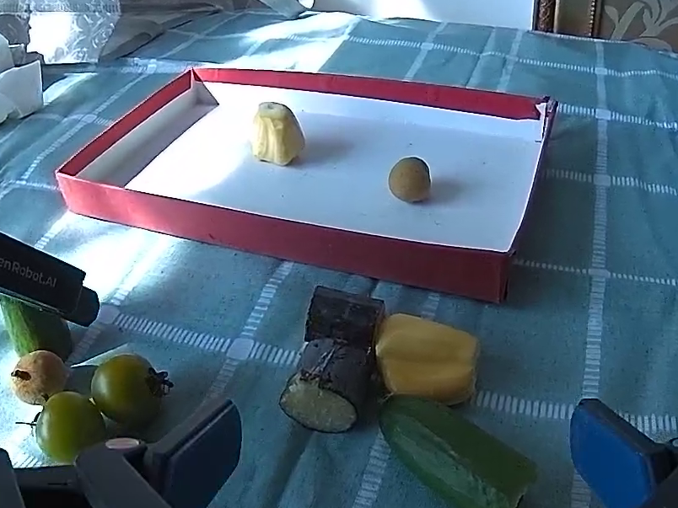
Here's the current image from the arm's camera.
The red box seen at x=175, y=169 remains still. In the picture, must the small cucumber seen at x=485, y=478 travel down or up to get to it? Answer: Up.
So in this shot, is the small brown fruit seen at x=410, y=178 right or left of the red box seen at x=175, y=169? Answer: Right.
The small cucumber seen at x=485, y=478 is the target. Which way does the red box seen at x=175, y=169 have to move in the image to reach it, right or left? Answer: Right.
